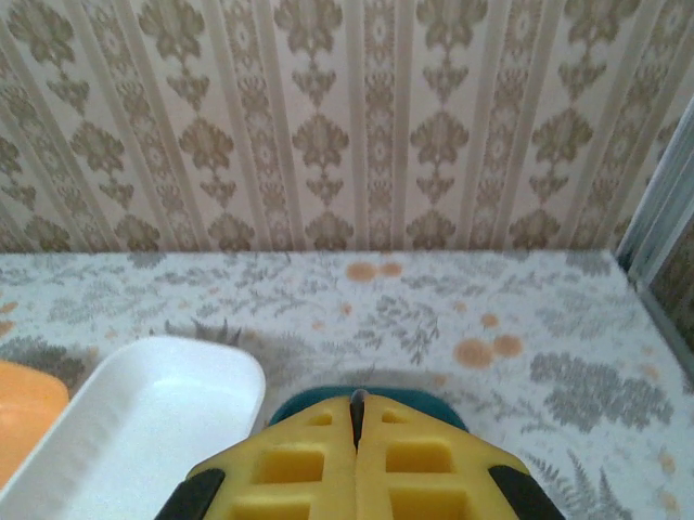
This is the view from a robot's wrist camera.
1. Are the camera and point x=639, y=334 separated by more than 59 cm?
No
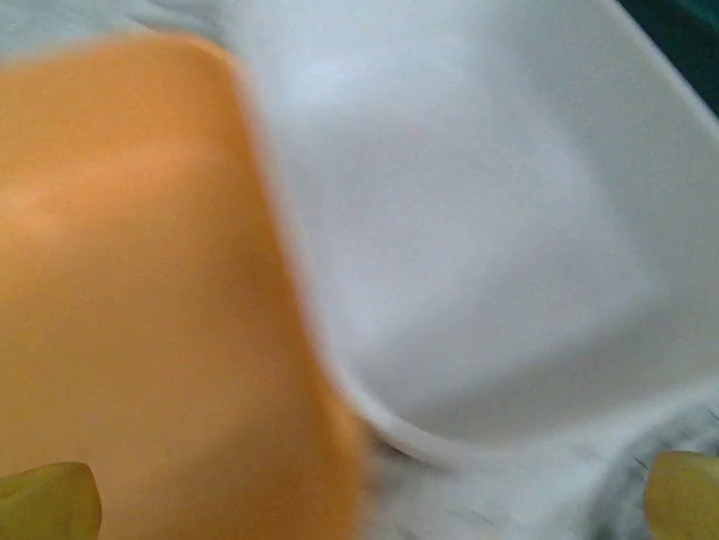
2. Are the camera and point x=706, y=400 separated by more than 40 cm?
No
